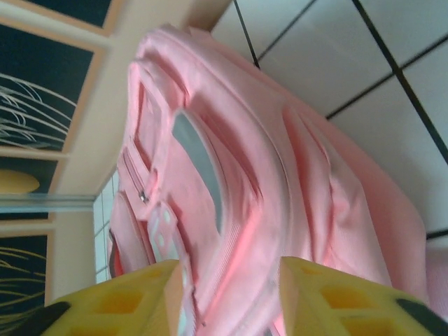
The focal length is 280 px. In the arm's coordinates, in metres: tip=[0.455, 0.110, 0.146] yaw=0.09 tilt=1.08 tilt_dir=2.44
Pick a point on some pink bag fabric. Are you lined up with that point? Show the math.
Pink bag fabric: at (239, 180)
Going straight down, the gripper lands at: (364, 255)
Gap right in the picture: about -0.057 m
Gap up in the picture: about 0.046 m
Picture right, in the arm's axes = (cos(yaw), sin(yaw)) = (cos(0.09), sin(0.09)) = (0.996, 0.090)
Picture up, in the arm's axes = (-sin(yaw), cos(yaw)) = (-0.090, 0.996)
Move = gap right * picture right + gap up * picture up = -0.057 * (0.996, 0.090) + 0.046 * (-0.090, 0.996) = (-0.061, 0.041) m
Goal = tip + move = (0.455, 0.110) + (-0.061, 0.041) = (0.394, 0.151) m
Distance to move = sqrt((-0.061)^2 + 0.041^2) = 0.073 m
Lined up (within 0.02 m)? 0.073 >= 0.02, so no
